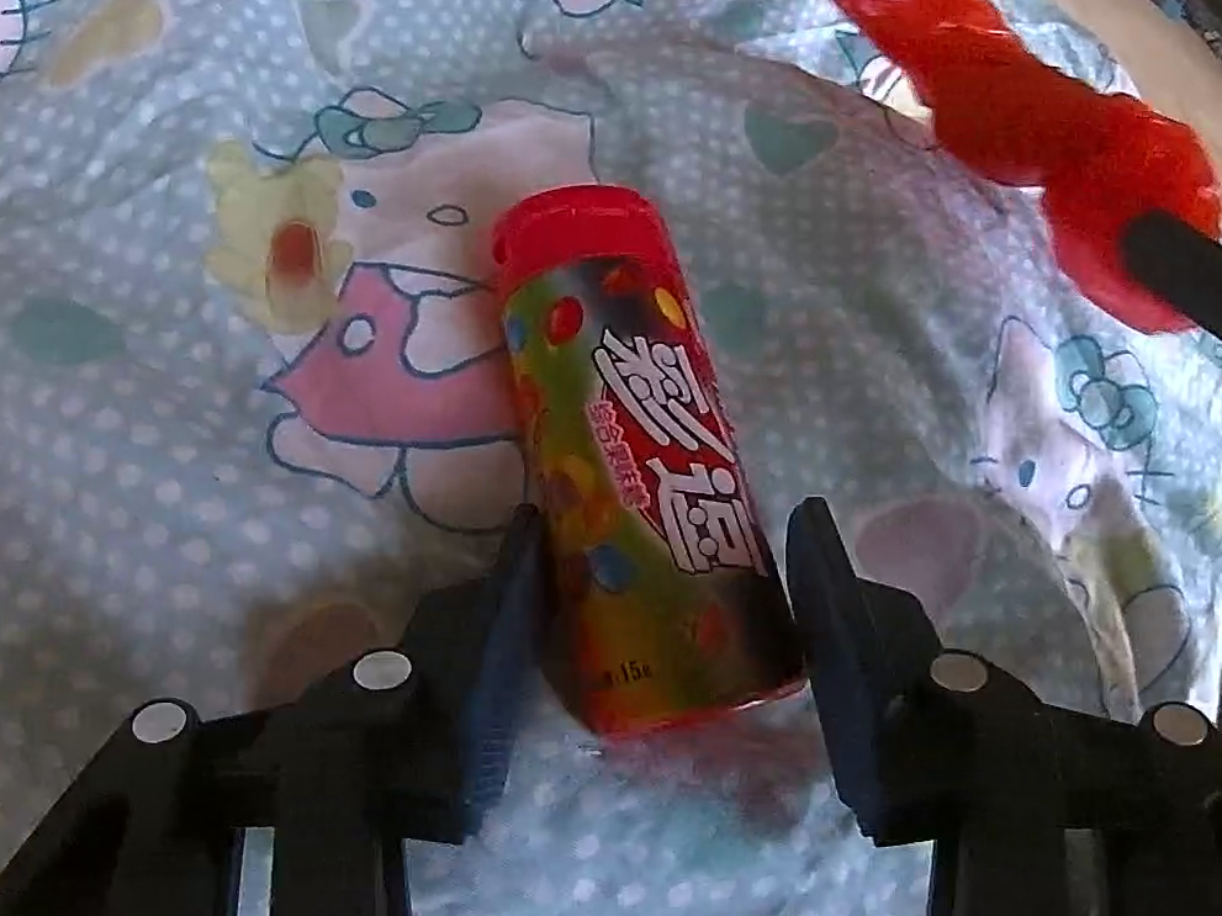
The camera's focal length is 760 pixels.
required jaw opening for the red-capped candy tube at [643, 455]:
0.031 m.
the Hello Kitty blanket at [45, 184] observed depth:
0.108 m.
